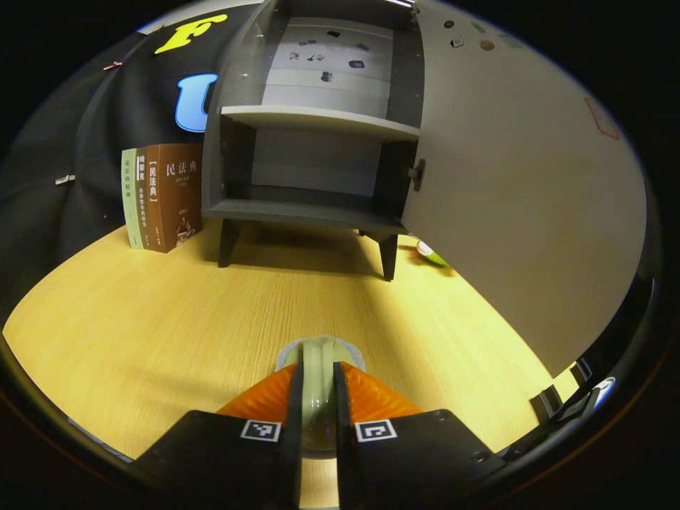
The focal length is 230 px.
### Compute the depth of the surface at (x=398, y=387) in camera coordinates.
21.6 cm

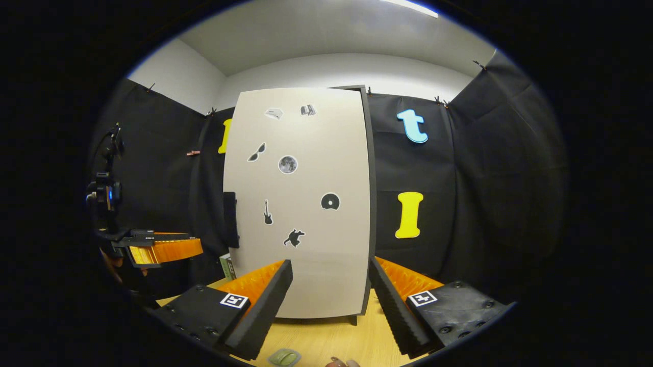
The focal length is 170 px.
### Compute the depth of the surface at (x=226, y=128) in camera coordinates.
97.5 cm

